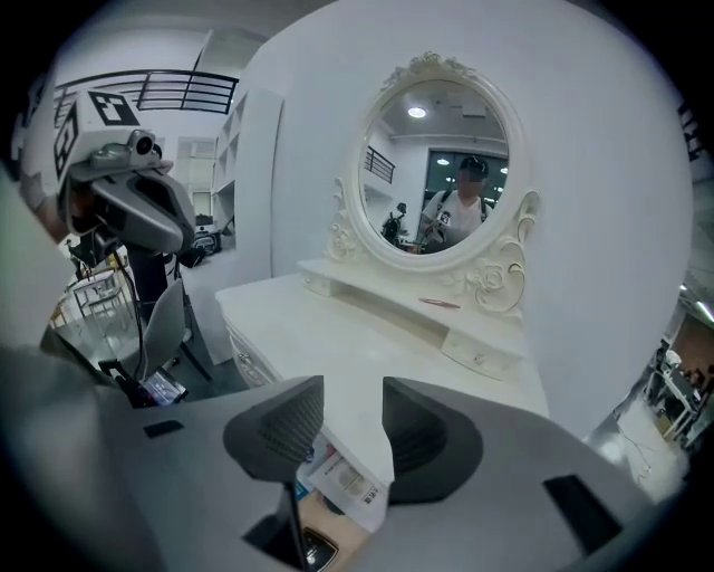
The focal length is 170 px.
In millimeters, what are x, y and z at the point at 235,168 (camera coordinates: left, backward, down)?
(698, -739, -749)

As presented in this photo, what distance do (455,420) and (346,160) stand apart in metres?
0.699

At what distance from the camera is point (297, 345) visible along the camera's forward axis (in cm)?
34.5

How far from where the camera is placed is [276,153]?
87.0 cm

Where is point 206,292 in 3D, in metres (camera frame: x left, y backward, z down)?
(0.913, -0.854, -0.014)

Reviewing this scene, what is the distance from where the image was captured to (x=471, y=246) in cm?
36.0

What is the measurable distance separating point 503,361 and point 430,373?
162mm

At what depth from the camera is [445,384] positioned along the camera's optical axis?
279 millimetres

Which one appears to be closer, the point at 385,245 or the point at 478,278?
the point at 478,278

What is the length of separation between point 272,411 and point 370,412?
215 millimetres

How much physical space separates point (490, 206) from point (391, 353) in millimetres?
439

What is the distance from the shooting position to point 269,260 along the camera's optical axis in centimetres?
114.2

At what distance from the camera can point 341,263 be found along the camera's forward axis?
2.109 ft

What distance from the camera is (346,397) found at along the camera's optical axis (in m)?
0.247

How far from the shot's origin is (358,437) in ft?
0.616

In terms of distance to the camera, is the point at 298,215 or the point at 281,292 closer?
the point at 281,292

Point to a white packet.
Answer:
(340, 482)
